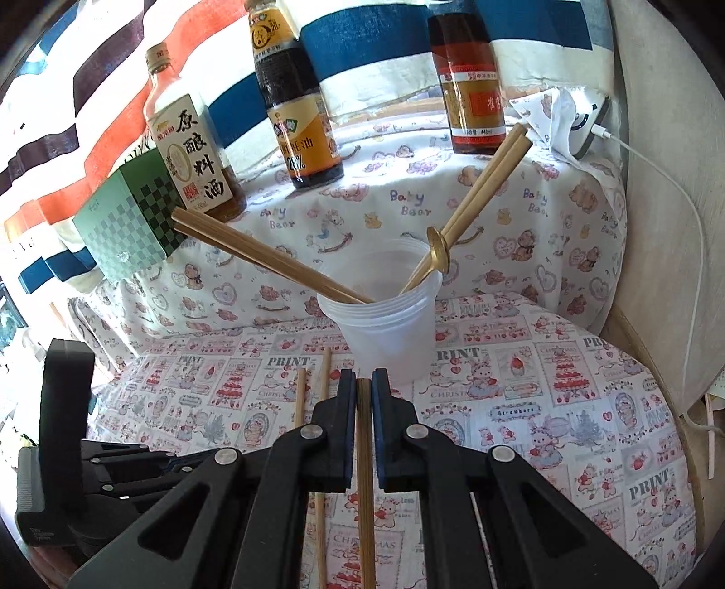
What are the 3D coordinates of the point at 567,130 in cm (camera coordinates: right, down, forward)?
(20.9, -17.9, 18.3)

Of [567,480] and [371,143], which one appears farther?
[371,143]

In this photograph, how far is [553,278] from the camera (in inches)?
9.87

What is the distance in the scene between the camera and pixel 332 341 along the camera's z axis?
31.1cm

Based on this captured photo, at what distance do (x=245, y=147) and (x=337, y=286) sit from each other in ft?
0.801

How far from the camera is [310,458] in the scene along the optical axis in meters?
0.071

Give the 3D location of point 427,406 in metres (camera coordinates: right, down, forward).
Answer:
(0.055, 0.086, 0.222)

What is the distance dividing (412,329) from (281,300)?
0.627 feet

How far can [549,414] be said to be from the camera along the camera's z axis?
0.586 ft

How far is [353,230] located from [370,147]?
0.130 meters

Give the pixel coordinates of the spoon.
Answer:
(437, 254)

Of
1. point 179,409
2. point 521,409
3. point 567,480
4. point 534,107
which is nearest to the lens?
point 567,480

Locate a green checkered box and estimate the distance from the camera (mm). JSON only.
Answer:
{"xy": [132, 218], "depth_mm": 231}

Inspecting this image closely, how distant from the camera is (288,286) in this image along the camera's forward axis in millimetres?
318

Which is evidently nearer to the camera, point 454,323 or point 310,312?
point 454,323

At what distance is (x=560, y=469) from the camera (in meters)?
0.141

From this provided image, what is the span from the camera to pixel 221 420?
25.5cm

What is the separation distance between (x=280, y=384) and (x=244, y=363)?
7.0 centimetres

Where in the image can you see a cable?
(601, 131)

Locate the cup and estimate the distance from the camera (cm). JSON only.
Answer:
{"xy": [385, 326], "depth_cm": 19.0}

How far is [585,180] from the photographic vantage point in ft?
0.625
